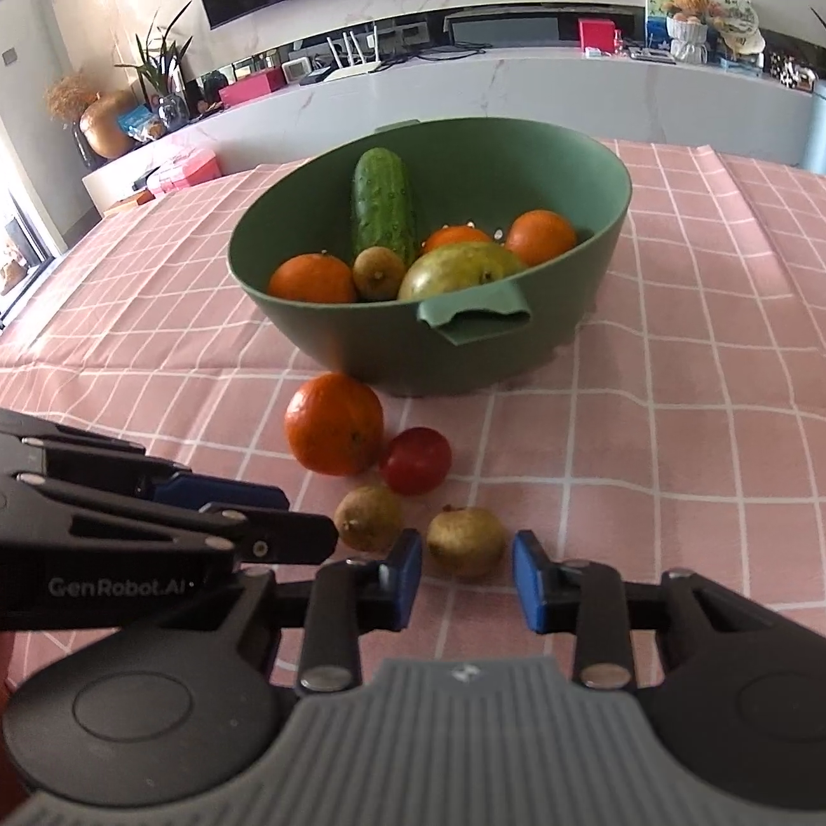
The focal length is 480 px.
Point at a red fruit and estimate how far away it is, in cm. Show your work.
Pixel: (417, 459)
Opposite edges: (400, 494), (433, 428)
Span in pixels = sqrt((433 - 400)^2 + (494 - 428)^2) = 74 px
True span ≈ 2.9 cm
Distance from the camera = focal length * true span / span in pixels = 480 * 2.9 / 74 = 18.8 cm
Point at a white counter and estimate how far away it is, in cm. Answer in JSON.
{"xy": [537, 89], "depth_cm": 123.3}
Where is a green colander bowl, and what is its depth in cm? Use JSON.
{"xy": [321, 318], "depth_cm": 15.5}
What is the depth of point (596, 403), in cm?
20.9
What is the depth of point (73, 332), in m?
0.342
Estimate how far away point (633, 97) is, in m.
1.180
